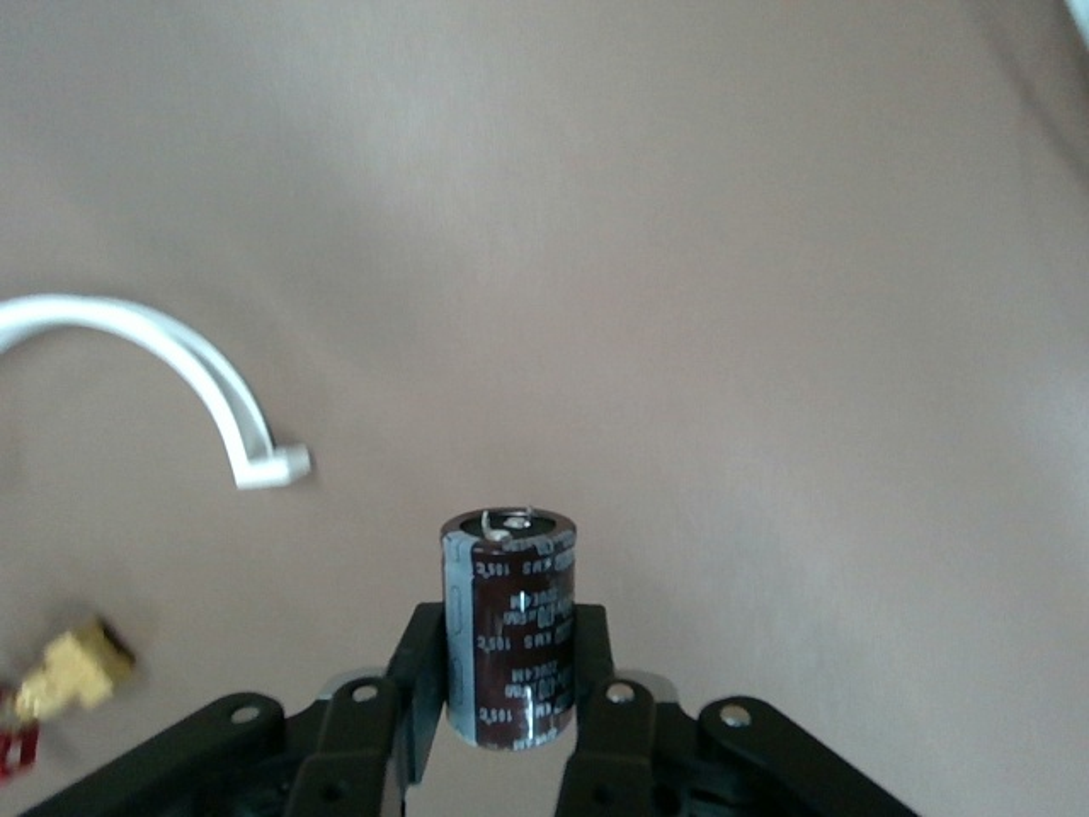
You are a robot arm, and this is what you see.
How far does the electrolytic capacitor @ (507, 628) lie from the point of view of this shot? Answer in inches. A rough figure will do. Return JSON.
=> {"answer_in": 5}
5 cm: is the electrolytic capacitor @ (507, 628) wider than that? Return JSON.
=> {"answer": false}
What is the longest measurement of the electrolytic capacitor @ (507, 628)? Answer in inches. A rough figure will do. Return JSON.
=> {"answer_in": 2}
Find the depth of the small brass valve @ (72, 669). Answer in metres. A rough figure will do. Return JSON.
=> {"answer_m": 0.31}
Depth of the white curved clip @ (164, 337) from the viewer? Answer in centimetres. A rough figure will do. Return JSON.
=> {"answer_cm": 29}
